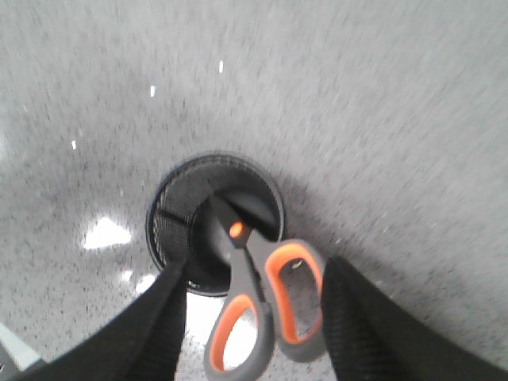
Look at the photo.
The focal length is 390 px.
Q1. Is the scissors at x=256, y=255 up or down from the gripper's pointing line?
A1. down

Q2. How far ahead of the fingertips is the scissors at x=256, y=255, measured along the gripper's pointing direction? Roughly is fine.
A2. 10cm

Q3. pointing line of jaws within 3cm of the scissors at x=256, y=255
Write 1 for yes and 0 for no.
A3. 0

